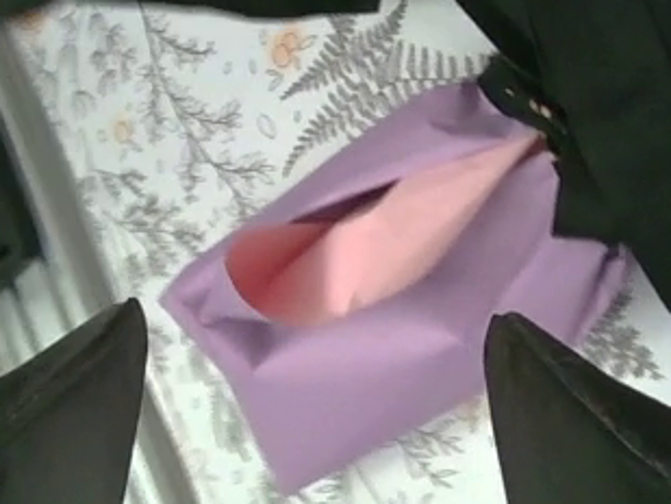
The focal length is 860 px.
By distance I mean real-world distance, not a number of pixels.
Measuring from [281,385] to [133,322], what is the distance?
0.445 feet

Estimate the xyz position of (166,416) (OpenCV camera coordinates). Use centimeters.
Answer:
(-7.2, 6.9, 36.5)

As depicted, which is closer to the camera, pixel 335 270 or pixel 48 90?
pixel 335 270

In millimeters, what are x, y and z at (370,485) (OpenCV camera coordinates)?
(12, 82, 303)

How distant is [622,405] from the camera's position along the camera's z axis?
0.099m

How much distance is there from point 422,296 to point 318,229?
0.132ft

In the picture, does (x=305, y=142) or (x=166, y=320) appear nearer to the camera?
(x=305, y=142)

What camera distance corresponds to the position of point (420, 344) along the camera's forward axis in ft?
0.765

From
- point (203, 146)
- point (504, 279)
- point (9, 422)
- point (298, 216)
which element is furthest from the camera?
point (203, 146)

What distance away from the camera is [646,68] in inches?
7.38

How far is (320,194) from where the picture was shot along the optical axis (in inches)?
9.74

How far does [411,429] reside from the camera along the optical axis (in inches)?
10.31

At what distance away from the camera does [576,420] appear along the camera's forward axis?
9.7cm

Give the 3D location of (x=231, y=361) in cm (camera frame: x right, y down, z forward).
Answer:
(-3.4, 3.5, 27.7)

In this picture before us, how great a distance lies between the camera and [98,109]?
0.378 meters

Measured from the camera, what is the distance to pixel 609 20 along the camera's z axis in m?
0.191

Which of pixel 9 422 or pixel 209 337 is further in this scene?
pixel 209 337

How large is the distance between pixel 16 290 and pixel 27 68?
11.0 centimetres

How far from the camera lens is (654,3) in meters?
0.185

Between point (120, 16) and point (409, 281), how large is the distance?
21.5 cm

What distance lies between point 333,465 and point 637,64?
163 mm

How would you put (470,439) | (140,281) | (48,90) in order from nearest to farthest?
(470,439)
(140,281)
(48,90)

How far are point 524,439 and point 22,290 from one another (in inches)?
13.85
